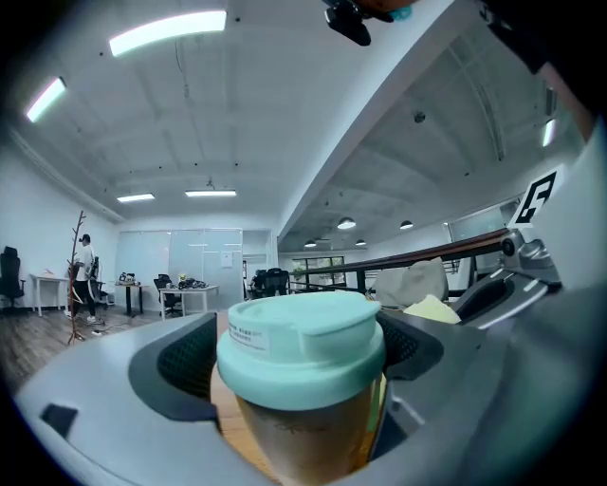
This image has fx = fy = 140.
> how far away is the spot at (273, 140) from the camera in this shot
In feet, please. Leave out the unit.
8.9
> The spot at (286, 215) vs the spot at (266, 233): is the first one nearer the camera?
yes
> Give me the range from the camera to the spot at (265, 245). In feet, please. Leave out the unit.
15.2
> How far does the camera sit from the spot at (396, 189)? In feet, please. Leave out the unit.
14.4
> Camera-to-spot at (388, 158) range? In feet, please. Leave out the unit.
10.1
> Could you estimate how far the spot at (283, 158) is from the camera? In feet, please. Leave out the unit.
10.5
